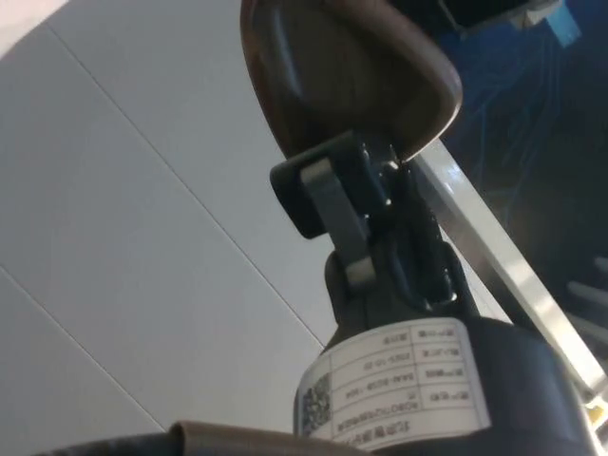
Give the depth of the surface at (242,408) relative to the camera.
Depth: 54.3 in.
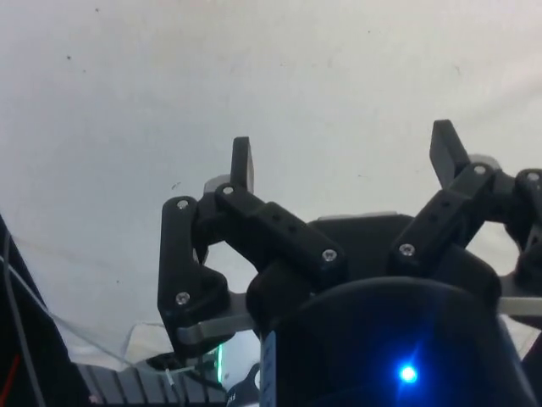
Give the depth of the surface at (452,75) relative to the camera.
Depth: 21.0 in.
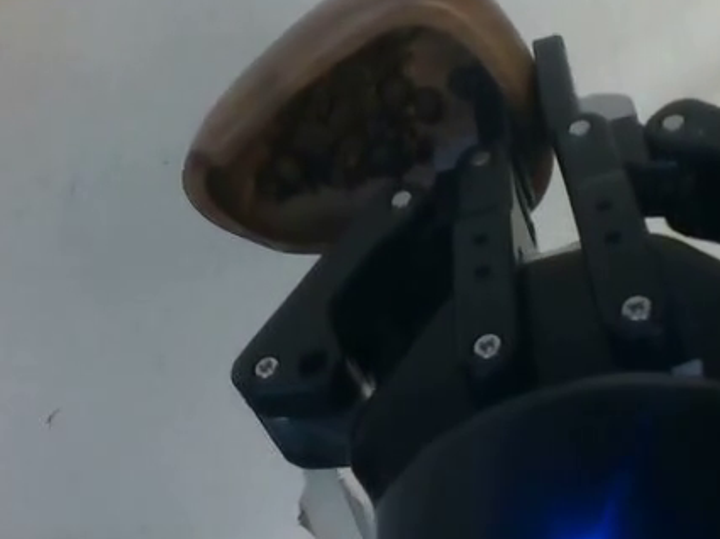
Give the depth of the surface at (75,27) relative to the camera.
Depth: 18.2 in.
